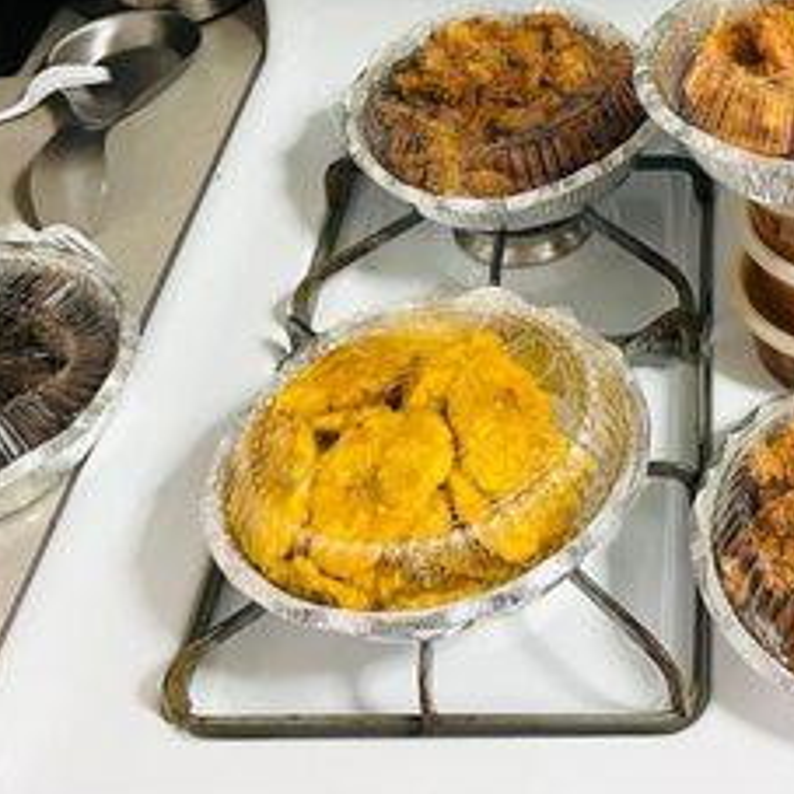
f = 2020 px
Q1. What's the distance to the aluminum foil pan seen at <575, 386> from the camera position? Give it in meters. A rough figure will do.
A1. 1.04m

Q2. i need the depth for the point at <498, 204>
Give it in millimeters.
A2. 1131mm

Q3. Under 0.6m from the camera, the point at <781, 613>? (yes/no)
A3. no

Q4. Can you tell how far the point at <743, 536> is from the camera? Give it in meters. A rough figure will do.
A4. 0.98m

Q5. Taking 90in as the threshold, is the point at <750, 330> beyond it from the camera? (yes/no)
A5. no

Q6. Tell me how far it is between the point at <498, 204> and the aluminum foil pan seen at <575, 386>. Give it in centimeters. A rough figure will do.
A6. 14cm

